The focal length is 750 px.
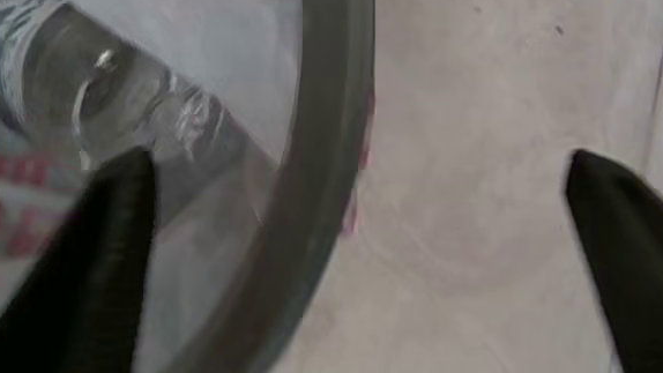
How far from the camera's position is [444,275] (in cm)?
44.0

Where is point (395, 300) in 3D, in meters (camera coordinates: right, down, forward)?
(0.037, 0.068, 0.443)

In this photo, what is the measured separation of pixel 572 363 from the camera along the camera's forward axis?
45.7cm

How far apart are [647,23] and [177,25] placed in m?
0.33

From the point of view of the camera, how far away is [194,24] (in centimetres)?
14.8

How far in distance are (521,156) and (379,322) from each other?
0.422 ft

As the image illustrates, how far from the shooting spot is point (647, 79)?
41.0 cm

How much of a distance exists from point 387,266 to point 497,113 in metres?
0.11

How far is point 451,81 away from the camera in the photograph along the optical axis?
409mm

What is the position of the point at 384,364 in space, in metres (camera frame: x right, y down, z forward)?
(0.031, 0.109, 0.454)

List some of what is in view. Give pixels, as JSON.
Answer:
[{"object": "grey hoop", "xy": [326, 72]}]

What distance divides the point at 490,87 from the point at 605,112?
67mm

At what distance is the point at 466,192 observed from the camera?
42.6cm

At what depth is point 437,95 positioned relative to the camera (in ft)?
1.35

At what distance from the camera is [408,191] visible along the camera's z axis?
0.42 m
